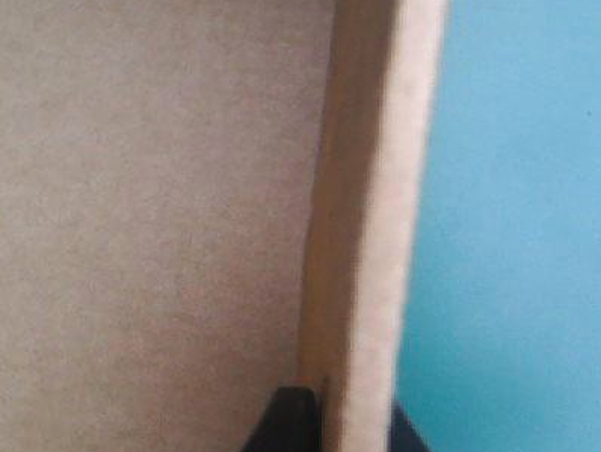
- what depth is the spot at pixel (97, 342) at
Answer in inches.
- 6.9 inches.
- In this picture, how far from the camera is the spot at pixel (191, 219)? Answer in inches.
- 6.9 inches.
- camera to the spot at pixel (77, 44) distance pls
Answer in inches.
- 6.9 inches.
